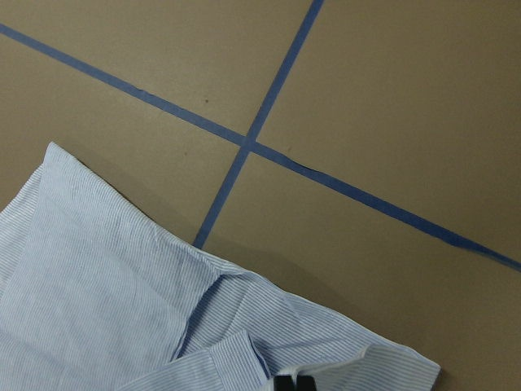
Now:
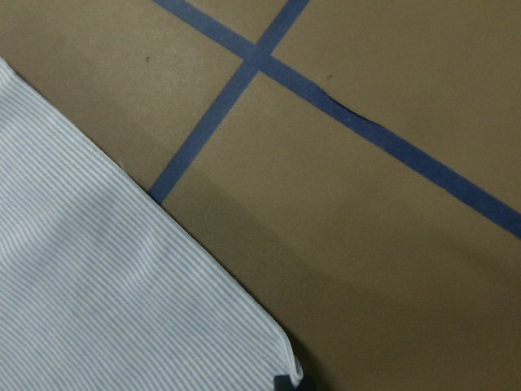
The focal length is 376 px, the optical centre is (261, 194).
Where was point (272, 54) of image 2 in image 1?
[256, 140]
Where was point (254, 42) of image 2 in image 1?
[245, 135]
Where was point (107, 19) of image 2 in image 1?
[157, 133]
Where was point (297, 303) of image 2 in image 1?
[292, 278]
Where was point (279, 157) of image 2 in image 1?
[269, 199]
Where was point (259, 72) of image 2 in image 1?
[250, 152]
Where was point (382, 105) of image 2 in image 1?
[320, 161]
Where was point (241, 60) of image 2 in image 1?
[239, 147]
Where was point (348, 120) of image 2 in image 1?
[304, 172]
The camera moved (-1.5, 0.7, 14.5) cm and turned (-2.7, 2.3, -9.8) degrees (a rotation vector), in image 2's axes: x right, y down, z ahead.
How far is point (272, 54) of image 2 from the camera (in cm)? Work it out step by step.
Match in image 1: (256, 140)
Lens distortion: small
Without the rotation = (256, 140) rotated by (2.7, -2.3, 9.8) degrees = (252, 120)
Parallax in y = 120 - 54 = 66 px
Pixels from centre = 120 - 194 = -74 px
Depth = (focal length * move down - pixels from centre * move ahead) / parallax = (376 * 0.7 - (-74) * 14.5) / 66 = (263.2 - (-1073)) / 66 = 1336.2 / 66 = 20.2 cm
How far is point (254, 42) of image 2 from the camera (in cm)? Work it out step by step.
Match in image 1: (245, 135)
Lens distortion: small
Without the rotation = (245, 135) rotated by (2.7, -2.3, 9.8) degrees = (242, 113)
Parallax in y = 113 - 42 = 71 px
Pixels from centre = 113 - 194 = -81 px
Depth = (focal length * move down - pixels from centre * move ahead) / parallax = (376 * 0.7 - (-81) * 14.5) / 71 = (263.2 - (-1174.5)) / 71 = 1437.7 / 71 = 20.2 cm
